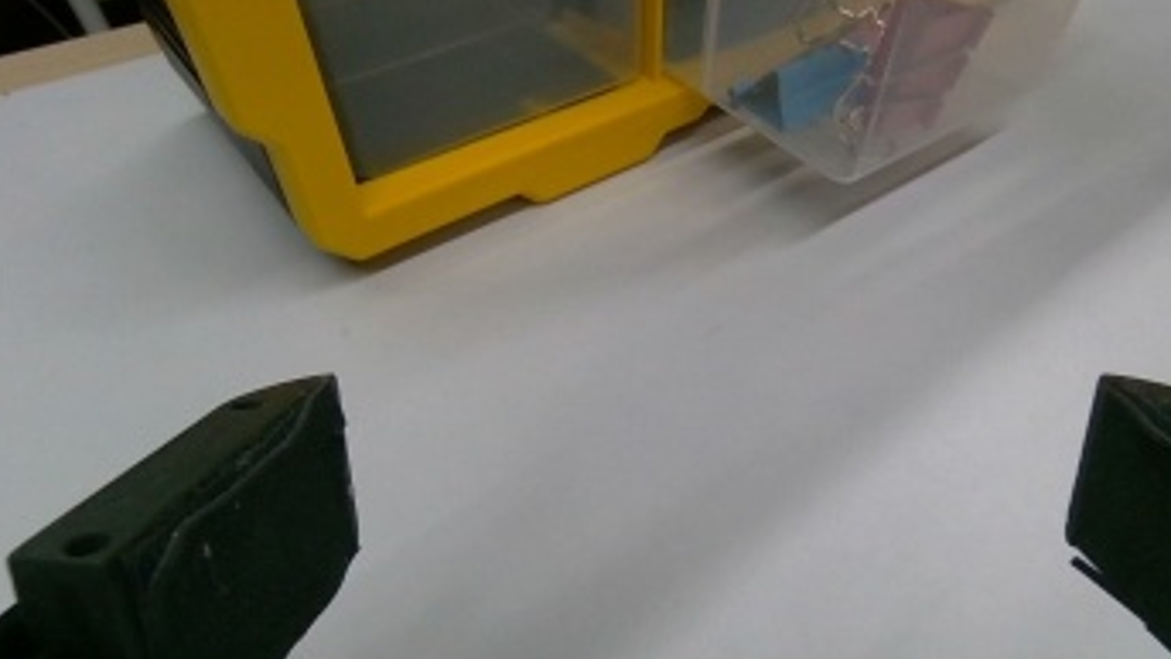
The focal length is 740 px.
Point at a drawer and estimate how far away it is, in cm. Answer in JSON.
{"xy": [872, 73], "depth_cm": 20.8}
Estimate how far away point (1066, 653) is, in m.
0.155
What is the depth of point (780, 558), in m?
0.167
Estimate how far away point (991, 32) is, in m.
0.238
